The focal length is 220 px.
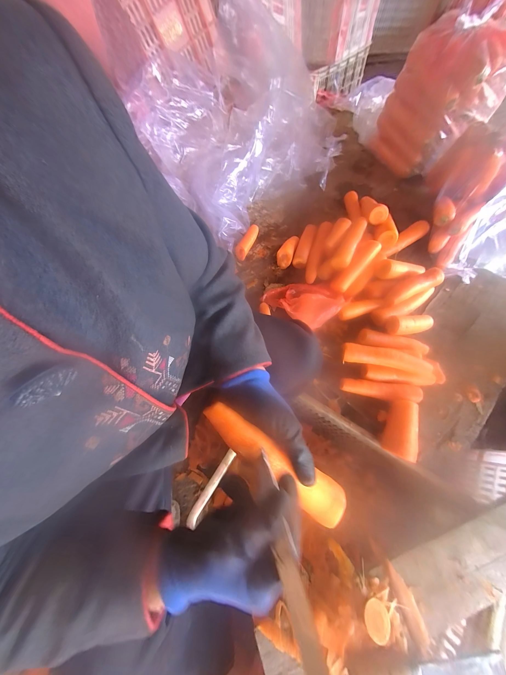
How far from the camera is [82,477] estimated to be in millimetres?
200

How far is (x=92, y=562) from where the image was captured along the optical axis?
0.676ft

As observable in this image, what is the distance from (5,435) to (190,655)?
49.2 centimetres

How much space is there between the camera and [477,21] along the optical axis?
0.51 meters

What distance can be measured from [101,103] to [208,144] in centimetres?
66.3

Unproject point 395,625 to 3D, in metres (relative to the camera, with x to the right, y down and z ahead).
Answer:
(0.220, 0.445, 0.334)

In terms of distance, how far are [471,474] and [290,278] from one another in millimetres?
667

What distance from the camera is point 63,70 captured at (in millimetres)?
122

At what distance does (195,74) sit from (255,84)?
192 mm

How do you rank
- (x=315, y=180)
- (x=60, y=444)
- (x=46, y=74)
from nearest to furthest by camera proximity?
(x=46, y=74), (x=60, y=444), (x=315, y=180)

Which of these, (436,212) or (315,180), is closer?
(436,212)

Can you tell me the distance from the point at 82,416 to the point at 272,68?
1087mm

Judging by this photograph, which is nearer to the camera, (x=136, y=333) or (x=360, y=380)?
(x=136, y=333)

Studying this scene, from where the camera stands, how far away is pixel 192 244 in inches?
9.99

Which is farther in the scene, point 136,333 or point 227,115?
point 227,115

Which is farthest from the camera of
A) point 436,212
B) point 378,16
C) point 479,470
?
point 378,16

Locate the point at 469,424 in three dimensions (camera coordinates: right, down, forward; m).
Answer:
(0.462, 0.185, 0.462)

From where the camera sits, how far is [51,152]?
0.420ft

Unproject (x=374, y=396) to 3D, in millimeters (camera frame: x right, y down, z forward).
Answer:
(260, 127, 464)

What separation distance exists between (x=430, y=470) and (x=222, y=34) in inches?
49.02

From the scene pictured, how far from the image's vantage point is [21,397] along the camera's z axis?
0.14 metres

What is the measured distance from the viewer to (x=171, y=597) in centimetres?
19.4

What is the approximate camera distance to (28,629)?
0.18m
